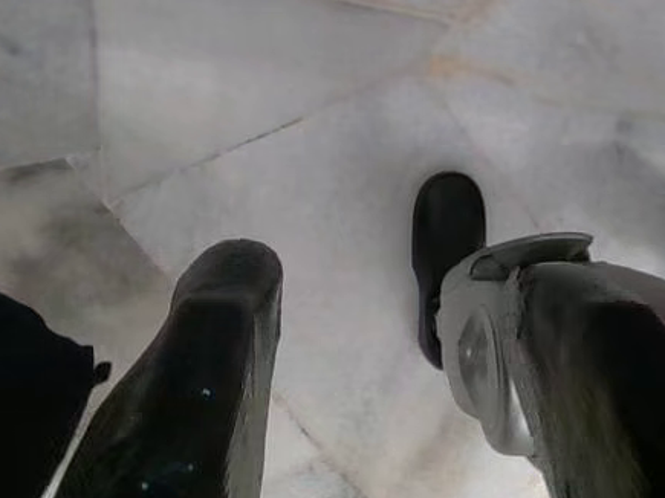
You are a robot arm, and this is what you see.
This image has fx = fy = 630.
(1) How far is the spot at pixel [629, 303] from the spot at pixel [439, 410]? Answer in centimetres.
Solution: Around 61.5 cm.
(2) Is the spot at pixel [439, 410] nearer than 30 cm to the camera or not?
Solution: No.
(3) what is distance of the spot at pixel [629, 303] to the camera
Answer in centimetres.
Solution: Around 7.7 cm.
